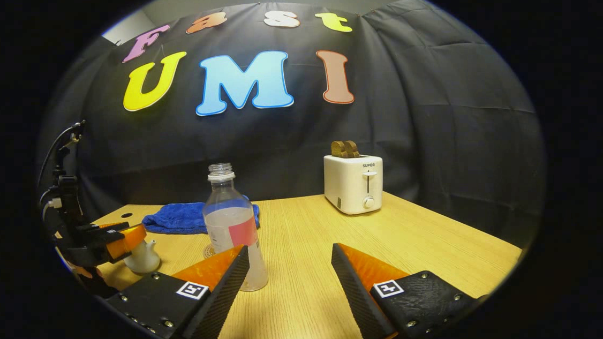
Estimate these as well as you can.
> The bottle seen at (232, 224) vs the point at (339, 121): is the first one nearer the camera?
yes
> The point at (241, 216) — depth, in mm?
I'd say 160mm.
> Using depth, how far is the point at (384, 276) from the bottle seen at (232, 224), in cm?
Around 14.5cm, point to point.
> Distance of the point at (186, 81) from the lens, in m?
The camera is 0.461m from the point at (186, 81).
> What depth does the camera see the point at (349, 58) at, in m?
Estimated at 0.604m.
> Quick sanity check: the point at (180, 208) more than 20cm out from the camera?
yes
